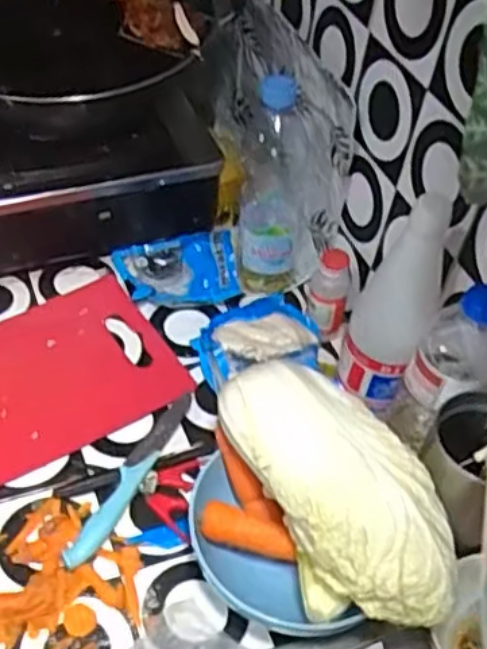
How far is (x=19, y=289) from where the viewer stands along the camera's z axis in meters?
0.832

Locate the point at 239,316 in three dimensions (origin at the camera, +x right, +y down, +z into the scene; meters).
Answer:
(-0.005, -0.008, 0.773)

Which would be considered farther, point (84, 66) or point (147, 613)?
point (84, 66)

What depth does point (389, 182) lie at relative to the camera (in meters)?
0.723

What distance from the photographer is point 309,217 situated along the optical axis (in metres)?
0.843

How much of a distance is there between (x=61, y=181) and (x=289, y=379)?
33.4cm

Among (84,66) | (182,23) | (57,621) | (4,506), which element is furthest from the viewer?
(84,66)

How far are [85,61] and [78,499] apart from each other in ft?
1.521

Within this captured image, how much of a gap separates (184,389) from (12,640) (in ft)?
0.900

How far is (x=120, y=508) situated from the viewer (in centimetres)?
66.4

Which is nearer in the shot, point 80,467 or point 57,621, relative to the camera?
point 57,621

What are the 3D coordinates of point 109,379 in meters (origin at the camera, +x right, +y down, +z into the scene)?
(-0.133, 0.055, 0.760)

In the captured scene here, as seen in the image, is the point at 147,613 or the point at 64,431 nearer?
the point at 147,613

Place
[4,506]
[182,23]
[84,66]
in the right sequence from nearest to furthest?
1. [4,506]
2. [182,23]
3. [84,66]

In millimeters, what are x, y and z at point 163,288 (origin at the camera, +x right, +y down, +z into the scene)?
(-86, -39, 825)

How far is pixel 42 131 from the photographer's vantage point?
2.579 ft

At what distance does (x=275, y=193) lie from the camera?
0.814 m

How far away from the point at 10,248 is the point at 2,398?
16.1cm

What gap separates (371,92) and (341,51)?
89 millimetres

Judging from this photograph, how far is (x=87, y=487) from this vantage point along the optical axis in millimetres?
671

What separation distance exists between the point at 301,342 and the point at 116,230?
0.246 m

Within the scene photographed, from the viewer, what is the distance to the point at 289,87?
0.706 m

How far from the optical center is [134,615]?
24.32 inches
